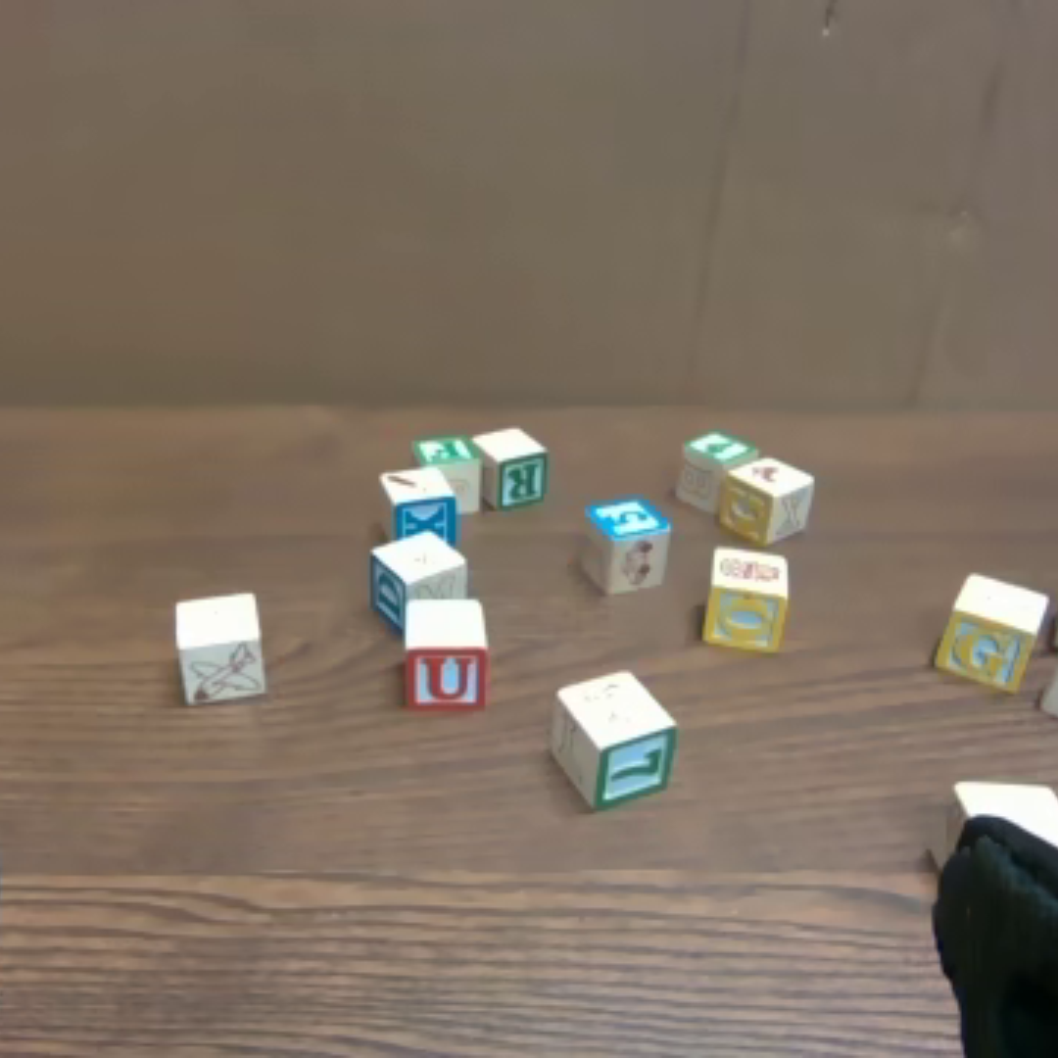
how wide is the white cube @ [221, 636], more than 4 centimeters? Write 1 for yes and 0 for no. 0
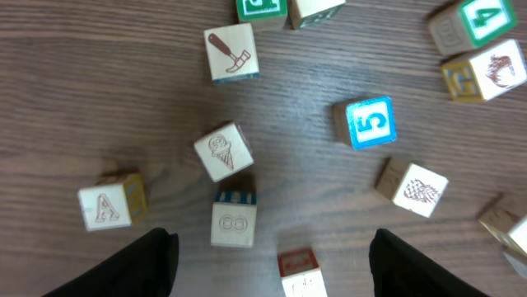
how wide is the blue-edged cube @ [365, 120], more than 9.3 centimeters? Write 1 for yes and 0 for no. 0
